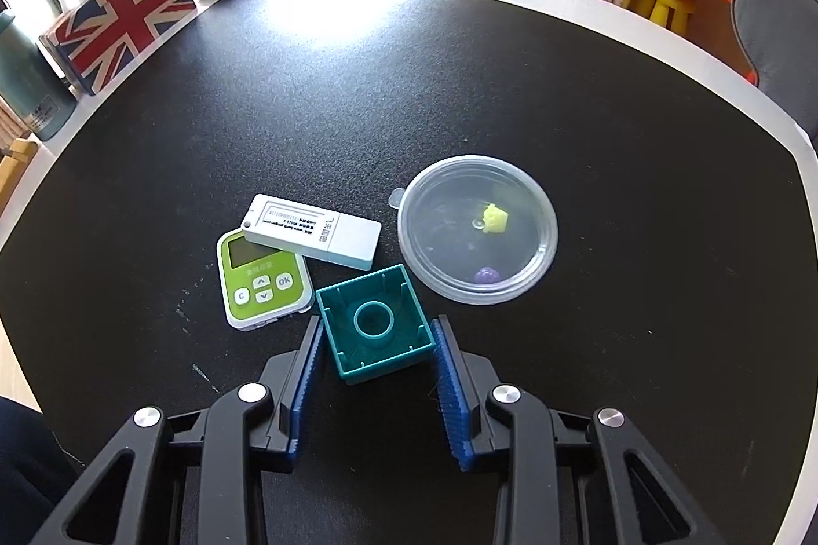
Tell me whether the Union Jack tissue box at (122, 21) has to head closer to the camera or farther from the camera to reach the green-and-white timer. closer
Which way in the image, up or down, should the robot move the teal hollow block at (374, 325) to put it at the Union Jack tissue box at (122, 21)? up
If the teal hollow block at (374, 325) stays put, which way does the Union Jack tissue box at (122, 21) go to reach it, right or left? right
Does the Union Jack tissue box at (122, 21) lie closer to the camera than the teal hollow block at (374, 325), or farther from it? farther
